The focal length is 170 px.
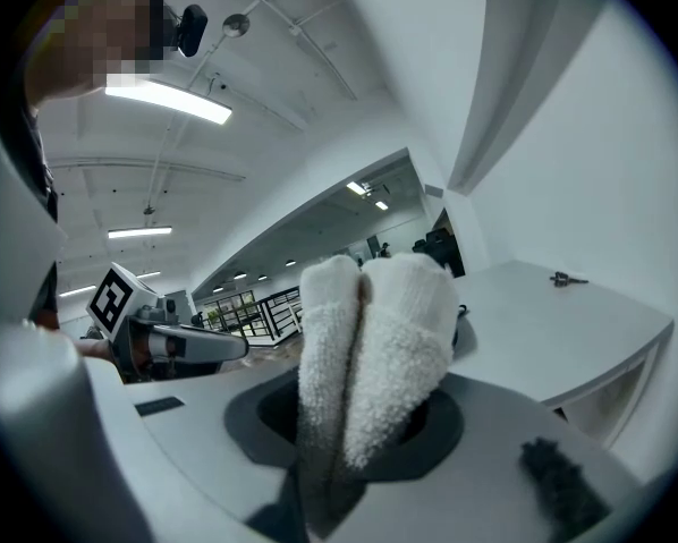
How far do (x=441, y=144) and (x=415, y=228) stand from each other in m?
4.843

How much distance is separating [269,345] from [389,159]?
12.897 feet

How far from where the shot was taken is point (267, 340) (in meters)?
3.625

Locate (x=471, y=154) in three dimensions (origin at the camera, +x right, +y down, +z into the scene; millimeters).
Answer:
(845, -764, 795)

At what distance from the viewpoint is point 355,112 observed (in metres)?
1.771

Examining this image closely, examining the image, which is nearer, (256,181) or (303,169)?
(303,169)

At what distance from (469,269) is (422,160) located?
1.244 meters

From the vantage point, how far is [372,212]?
598.2 centimetres

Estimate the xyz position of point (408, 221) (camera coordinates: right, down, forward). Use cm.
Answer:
(238.6, -172.4, 545.5)

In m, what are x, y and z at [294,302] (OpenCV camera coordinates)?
(-1.016, 0.693, 3.785)

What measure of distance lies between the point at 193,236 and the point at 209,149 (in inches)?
150.79

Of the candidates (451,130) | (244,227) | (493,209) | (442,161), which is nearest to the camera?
(451,130)

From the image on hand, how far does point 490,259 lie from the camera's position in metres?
1.246

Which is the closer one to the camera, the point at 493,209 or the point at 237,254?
the point at 493,209

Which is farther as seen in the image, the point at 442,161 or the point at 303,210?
the point at 303,210

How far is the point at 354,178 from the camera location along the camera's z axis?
2.099 metres

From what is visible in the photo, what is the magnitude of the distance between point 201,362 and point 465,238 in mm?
1933

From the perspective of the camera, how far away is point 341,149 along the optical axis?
1974 millimetres

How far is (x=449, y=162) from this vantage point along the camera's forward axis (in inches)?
38.95

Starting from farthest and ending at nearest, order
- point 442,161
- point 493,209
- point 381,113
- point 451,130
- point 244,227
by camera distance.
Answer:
1. point 244,227
2. point 381,113
3. point 442,161
4. point 493,209
5. point 451,130

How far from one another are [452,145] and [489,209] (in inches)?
21.90

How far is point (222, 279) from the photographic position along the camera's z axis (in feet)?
17.931

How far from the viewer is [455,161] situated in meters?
0.868
